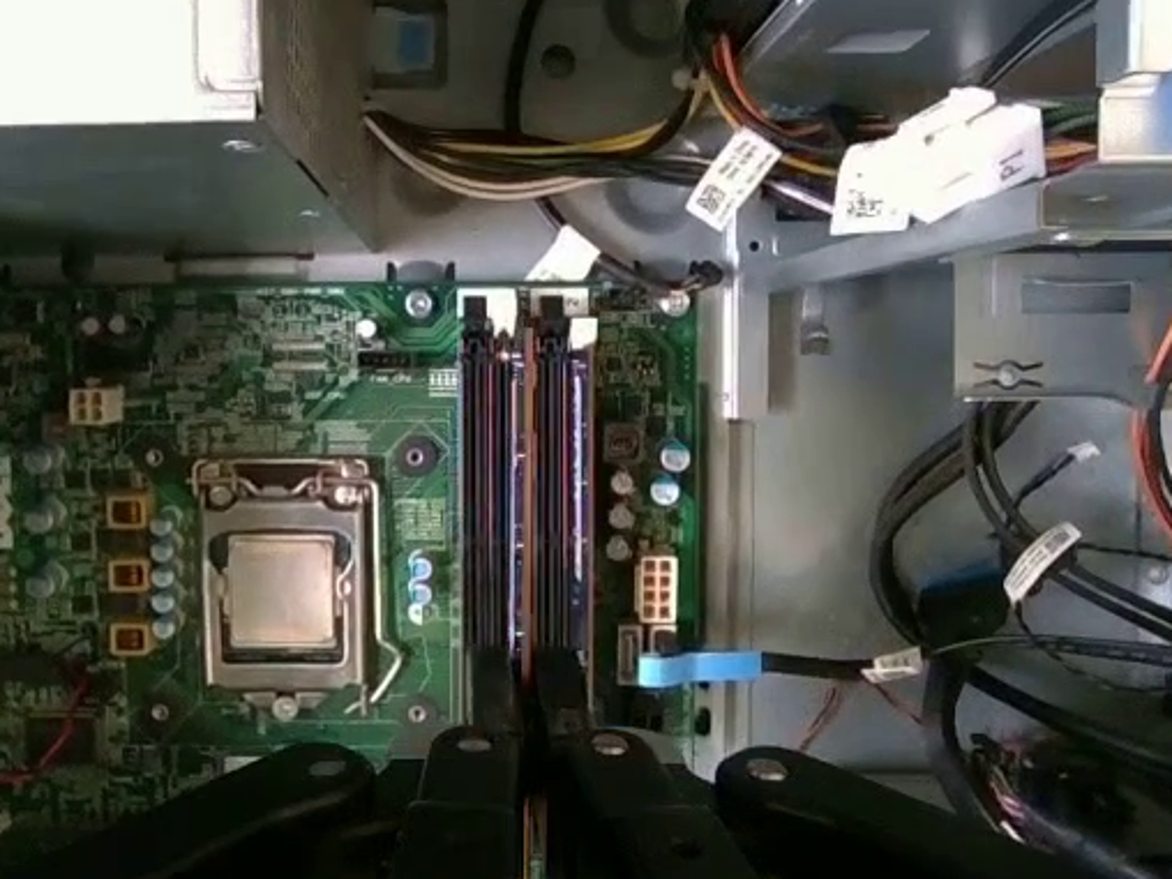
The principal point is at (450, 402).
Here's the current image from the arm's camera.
Question: What is the position of the processor socket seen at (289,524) expressed in the camera frame? Axes: x right, y down, z forward. Answer in m.
Answer: -0.046, 0.035, 0.259

